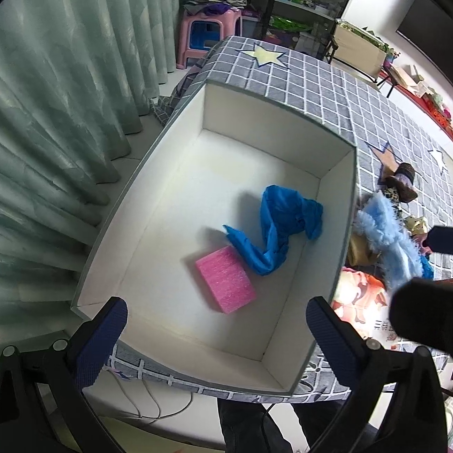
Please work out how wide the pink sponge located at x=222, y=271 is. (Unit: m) About 0.042 meters, judging by the image.
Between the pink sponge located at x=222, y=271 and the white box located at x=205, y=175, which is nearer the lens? The pink sponge is in front.
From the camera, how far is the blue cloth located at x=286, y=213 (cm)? 24.6 centimeters, roughly.
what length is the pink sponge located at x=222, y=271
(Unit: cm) Roughly 6.7 centimeters.
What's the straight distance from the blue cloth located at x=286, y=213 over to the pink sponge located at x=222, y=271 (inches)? I get 4.0 inches.
